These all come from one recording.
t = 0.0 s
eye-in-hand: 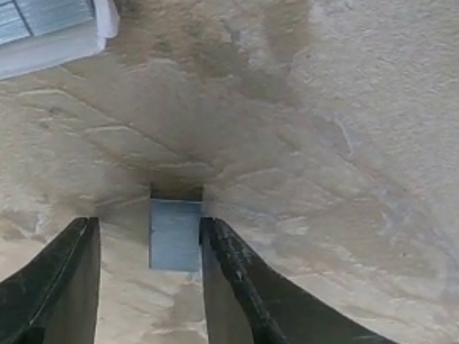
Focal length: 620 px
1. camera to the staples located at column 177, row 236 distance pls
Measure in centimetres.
about 15.4 centimetres
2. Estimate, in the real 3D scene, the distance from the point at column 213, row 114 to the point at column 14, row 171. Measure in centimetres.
about 5.0 centimetres
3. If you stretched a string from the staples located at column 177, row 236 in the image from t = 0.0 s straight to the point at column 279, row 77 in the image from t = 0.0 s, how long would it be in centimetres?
about 5.1 centimetres
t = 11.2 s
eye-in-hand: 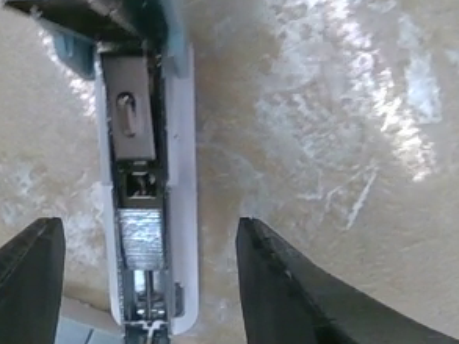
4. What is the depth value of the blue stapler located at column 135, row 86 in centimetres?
about 14.6 centimetres
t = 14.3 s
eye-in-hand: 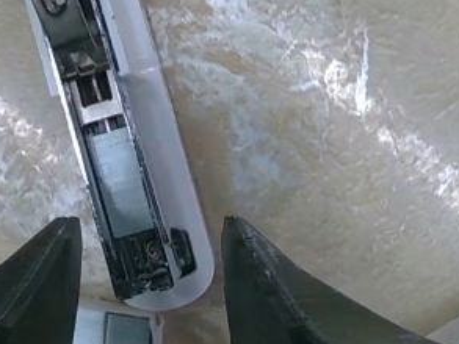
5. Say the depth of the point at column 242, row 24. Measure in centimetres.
about 17.3 centimetres
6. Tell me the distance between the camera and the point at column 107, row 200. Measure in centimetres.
about 15.5 centimetres
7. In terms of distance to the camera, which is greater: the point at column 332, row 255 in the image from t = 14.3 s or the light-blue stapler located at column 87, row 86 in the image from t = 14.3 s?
the point at column 332, row 255 in the image from t = 14.3 s
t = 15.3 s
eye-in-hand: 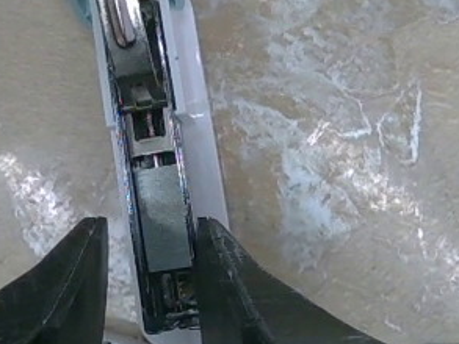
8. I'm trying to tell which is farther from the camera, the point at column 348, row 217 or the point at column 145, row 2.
the point at column 348, row 217
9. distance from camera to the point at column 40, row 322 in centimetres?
about 8.1 centimetres
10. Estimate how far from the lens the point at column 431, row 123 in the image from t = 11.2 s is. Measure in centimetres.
about 19.4 centimetres
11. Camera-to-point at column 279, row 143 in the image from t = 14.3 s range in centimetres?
about 17.5 centimetres
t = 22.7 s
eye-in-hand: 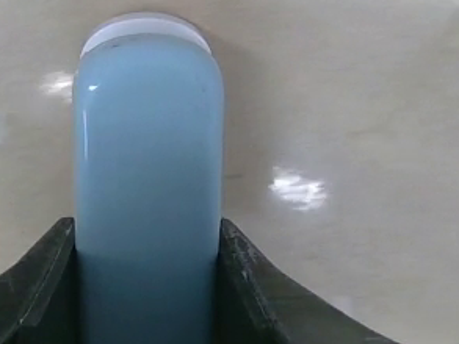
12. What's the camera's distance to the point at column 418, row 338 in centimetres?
about 18.4 centimetres
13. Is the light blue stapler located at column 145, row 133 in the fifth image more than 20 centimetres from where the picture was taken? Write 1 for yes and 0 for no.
0
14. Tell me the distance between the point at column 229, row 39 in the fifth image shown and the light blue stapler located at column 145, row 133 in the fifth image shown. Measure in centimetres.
about 4.3 centimetres
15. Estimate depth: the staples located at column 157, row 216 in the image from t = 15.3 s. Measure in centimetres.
about 15.6 centimetres
